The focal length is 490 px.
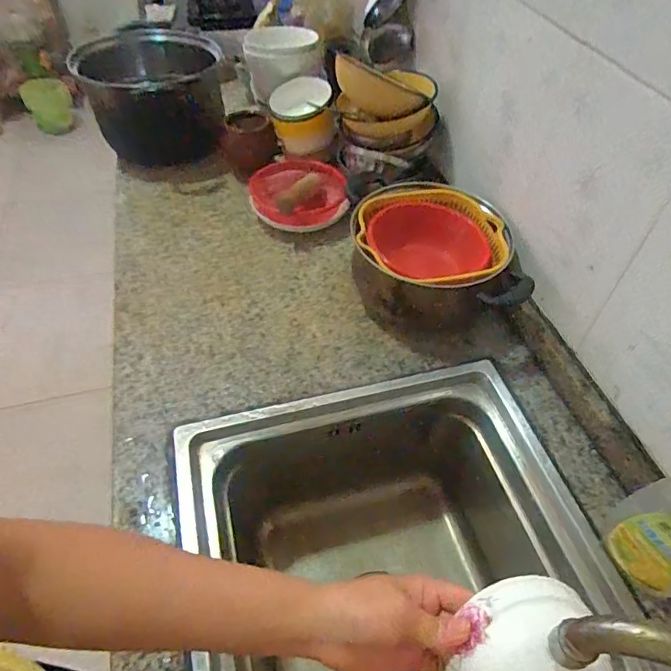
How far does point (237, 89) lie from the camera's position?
1.368 meters

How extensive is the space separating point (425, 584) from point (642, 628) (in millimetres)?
151

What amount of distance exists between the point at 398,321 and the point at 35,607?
0.566 m

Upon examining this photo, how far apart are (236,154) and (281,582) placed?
97.2cm

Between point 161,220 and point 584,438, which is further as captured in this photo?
point 161,220

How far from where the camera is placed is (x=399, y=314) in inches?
29.30

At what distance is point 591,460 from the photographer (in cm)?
59.7

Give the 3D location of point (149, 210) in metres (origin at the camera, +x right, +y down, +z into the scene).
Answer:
(-0.362, -0.238, 0.994)

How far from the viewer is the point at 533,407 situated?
66.3 cm

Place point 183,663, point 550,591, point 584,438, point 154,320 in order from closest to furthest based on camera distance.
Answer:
point 550,591 < point 183,663 < point 584,438 < point 154,320

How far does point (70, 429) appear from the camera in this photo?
68.63 inches

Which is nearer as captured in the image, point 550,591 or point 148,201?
point 550,591

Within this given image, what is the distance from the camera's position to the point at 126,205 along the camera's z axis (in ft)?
3.327

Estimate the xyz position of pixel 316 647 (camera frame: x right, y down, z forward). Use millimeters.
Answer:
(-13, 214, 315)

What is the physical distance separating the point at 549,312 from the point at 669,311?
0.198 m

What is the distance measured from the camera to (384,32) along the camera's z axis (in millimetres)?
973

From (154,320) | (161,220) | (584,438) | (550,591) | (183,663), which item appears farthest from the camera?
(161,220)

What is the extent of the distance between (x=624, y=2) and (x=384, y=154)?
0.434 metres

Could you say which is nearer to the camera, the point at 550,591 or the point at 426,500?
the point at 550,591

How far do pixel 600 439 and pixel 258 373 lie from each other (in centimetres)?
46.6

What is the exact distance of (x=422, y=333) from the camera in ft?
2.443

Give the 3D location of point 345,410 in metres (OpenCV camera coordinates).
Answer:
(0.014, 0.105, 0.654)

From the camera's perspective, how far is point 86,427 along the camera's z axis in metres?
1.750
